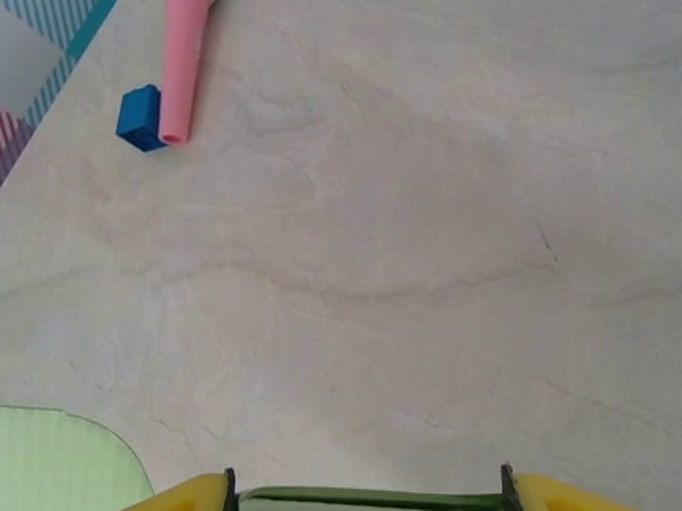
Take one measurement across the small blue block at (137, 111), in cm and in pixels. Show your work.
Physical size ≈ 4.8 cm
Edges: (136, 88), (141, 150)
Size in pixels = √((141 - 136)² + (150 - 88)²) = 62 px
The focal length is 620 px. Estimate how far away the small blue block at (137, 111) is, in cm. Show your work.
Distance = focal length × physical size / size in pixels = 620 × 4.8 / 62 = 48.0 cm
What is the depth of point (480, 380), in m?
0.327
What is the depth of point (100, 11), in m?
0.668
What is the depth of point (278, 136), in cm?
45.2
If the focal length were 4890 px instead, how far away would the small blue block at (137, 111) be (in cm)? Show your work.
Distance = focal length × physical size / size in pixels = 4890 × 4.8 / 62 = 378.6 cm
